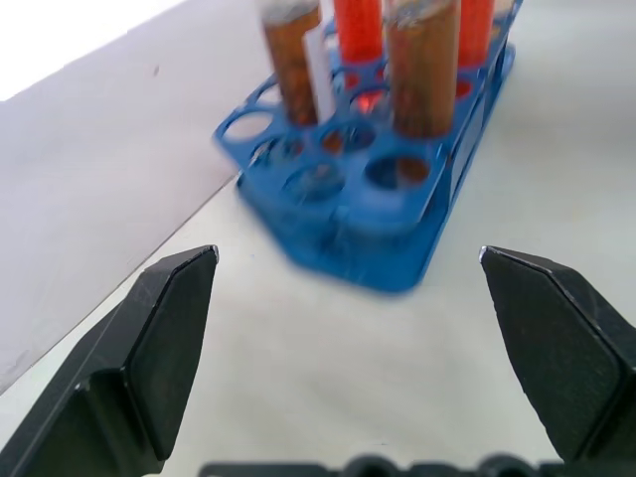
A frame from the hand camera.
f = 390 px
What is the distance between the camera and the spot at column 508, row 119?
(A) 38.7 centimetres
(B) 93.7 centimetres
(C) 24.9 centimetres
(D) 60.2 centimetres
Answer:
(C) 24.9 centimetres
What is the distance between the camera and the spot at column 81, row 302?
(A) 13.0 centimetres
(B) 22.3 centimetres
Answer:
(B) 22.3 centimetres
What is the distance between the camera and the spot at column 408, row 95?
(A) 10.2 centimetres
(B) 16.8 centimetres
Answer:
(B) 16.8 centimetres
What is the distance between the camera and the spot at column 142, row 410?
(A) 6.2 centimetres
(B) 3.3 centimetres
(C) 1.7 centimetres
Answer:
(A) 6.2 centimetres
